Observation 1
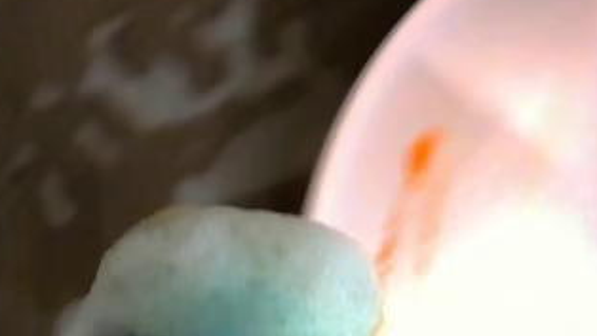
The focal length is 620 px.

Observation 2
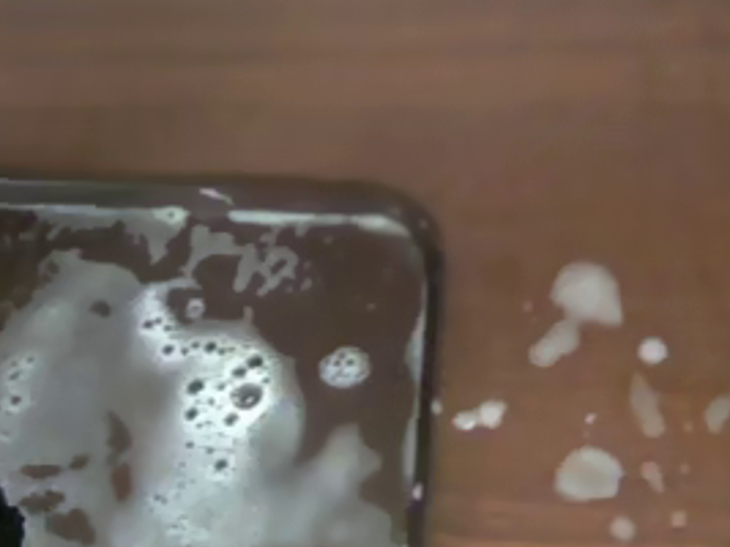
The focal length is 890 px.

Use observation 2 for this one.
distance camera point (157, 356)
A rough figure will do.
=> 510 millimetres
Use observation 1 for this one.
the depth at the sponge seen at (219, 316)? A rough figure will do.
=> 86 millimetres
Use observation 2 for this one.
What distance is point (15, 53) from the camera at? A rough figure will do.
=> 615 millimetres
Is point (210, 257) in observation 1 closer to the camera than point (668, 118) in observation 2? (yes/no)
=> yes
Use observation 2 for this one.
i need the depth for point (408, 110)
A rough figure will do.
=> 558 millimetres
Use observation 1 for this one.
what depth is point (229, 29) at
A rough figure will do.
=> 156 millimetres
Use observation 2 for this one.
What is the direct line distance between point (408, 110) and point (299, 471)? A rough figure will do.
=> 230 millimetres
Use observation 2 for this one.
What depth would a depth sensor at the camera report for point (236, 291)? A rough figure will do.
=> 520 millimetres
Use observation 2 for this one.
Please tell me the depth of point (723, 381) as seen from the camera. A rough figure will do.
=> 465 millimetres
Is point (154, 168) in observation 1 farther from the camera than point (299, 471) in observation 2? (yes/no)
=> no
